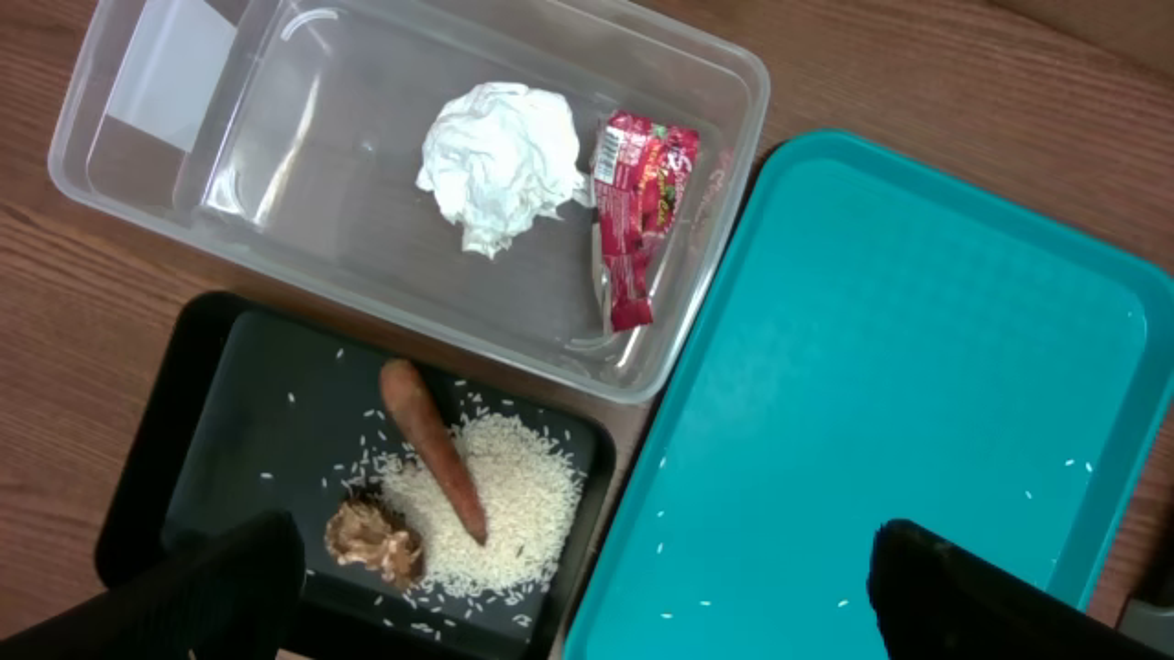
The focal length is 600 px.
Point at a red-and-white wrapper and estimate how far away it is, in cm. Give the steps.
Pixel: (639, 209)
Opposite edges: (609, 293), (654, 123)
Apparent size = sqrt((654 - 609)^2 + (293 - 123)^2) = 176 px
True size: about 11.0 cm
Depth = focal length * true size / apparent size = 600 * 11.0 / 176 = 37.5 cm
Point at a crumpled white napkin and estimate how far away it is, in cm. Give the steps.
Pixel: (499, 164)
Opposite edges: (437, 200), (571, 119)
Apparent size = sqrt((571 - 437)^2 + (200 - 119)^2) = 157 px
True size: about 9.4 cm
Depth = focal length * true size / apparent size = 600 * 9.4 / 157 = 35.9 cm
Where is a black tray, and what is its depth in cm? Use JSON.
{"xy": [241, 422], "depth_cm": 38.2}
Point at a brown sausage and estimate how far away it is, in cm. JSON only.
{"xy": [431, 450], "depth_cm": 36.2}
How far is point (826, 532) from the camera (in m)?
0.393
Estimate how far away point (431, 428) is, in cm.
36.4
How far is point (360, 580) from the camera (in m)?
0.381
